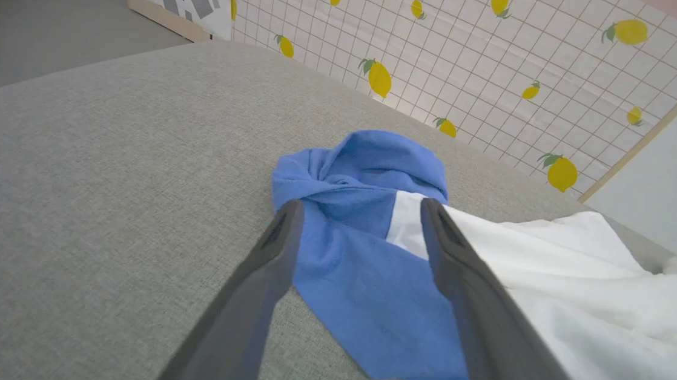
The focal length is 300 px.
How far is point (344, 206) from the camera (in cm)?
19.8
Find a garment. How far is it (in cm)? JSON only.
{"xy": [364, 283], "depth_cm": 17.8}
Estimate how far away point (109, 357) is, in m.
0.132
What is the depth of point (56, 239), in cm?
16.1
